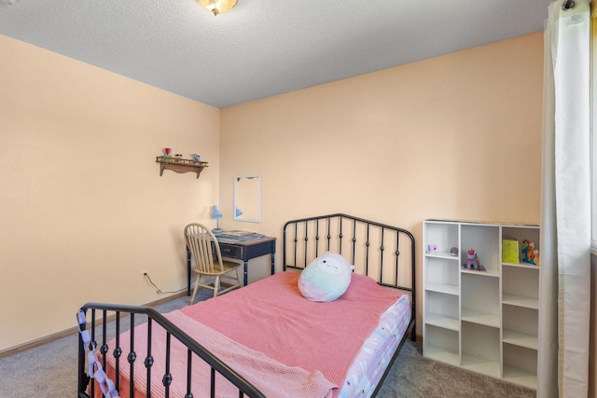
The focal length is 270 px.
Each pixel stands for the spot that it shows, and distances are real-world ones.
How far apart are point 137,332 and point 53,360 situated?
1.14 metres

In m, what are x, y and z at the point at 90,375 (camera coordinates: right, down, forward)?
(-1.00, 0.85, 1.30)

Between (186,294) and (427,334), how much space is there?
2.70 meters

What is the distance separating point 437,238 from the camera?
7.48ft

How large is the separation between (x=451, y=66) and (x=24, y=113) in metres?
3.49

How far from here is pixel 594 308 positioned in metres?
1.07

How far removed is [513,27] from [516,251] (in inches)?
62.0

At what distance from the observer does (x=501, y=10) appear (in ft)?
5.71

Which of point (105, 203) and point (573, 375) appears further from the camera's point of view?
point (105, 203)

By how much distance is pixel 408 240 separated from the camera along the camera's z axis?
241 centimetres

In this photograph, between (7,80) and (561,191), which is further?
(7,80)

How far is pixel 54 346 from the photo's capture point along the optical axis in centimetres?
224

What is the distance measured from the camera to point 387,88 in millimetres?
2514

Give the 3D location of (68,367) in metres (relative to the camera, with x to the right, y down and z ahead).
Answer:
(-1.67, 1.23, 1.97)

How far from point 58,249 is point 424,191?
3.22m

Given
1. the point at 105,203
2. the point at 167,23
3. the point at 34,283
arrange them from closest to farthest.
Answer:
the point at 167,23 < the point at 34,283 < the point at 105,203

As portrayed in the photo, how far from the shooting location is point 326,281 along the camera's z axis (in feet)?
7.00

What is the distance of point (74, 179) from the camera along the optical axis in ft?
8.02

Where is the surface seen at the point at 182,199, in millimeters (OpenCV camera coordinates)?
(-1435, 12, 3350)

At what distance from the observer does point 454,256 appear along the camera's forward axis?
2.09 m

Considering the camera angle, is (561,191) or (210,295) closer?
(561,191)

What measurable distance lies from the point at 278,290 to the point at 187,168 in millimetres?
1966

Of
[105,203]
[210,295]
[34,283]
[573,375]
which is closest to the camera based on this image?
[573,375]
